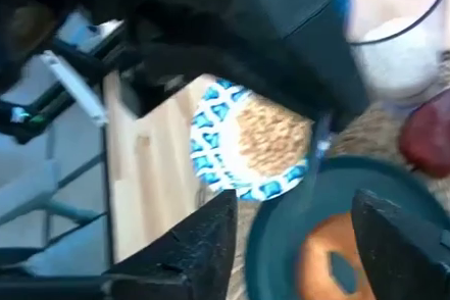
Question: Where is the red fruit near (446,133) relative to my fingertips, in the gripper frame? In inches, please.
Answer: 4.8 inches right, then 0.8 inches down, then 5.6 inches forward.

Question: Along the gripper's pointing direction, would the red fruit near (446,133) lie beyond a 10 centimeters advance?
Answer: Yep.

